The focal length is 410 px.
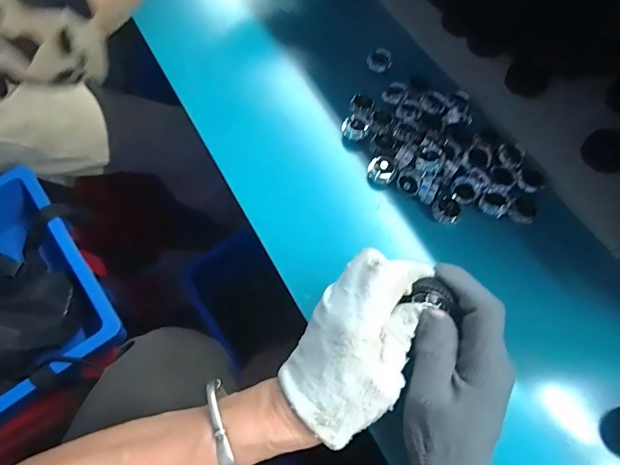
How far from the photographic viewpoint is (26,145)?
61.2 cm

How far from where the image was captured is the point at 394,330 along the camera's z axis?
25.4 centimetres

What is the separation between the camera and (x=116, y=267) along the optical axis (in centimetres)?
90.8

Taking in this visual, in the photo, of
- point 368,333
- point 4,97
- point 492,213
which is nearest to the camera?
point 368,333

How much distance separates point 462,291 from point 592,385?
10.76 inches

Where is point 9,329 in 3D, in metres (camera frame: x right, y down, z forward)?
(-0.378, 0.122, 0.512)

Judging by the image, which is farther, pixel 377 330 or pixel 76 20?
pixel 76 20

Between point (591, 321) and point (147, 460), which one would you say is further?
point (591, 321)

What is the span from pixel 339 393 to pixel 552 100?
342mm

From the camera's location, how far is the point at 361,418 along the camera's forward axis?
246 millimetres

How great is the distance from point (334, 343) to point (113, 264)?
31.47 inches

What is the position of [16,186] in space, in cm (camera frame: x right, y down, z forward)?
(-44.0, -6.9, 60.9)

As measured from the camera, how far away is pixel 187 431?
0.828 feet

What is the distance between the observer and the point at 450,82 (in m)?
0.420

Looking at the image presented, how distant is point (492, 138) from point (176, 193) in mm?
689

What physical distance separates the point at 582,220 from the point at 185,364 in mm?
359

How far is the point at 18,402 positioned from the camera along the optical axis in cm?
48.7

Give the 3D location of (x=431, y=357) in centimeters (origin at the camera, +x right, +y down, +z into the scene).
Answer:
(7.3, 7.5, 24.9)

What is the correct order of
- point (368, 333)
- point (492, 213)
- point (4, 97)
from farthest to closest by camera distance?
1. point (4, 97)
2. point (492, 213)
3. point (368, 333)

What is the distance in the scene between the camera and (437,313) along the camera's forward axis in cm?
25.1

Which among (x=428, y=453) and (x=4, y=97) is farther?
(x=4, y=97)

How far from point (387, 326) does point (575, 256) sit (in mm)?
220

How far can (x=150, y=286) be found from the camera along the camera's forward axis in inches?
37.44
